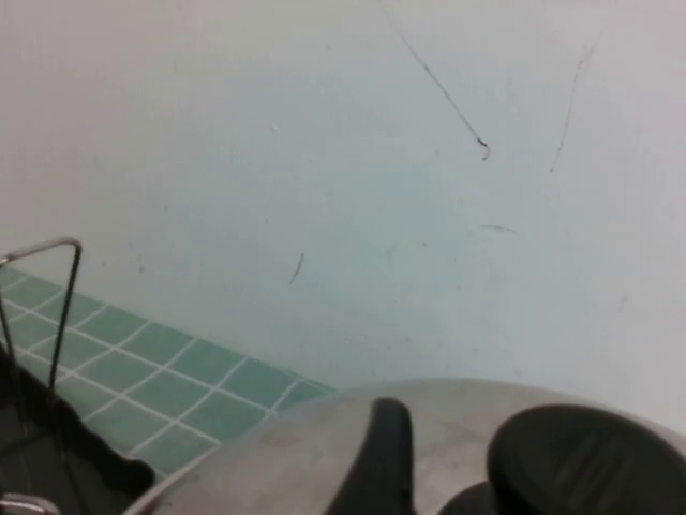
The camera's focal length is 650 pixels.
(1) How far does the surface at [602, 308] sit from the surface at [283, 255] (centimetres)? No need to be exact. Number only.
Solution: 22
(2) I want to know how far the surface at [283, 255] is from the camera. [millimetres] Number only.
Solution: 472
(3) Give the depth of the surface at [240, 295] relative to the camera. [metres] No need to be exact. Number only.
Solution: 0.51
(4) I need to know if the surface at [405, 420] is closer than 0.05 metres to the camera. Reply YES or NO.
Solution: NO.
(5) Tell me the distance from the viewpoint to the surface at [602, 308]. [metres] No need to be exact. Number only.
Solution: 0.36
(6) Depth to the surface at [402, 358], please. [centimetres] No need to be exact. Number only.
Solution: 45
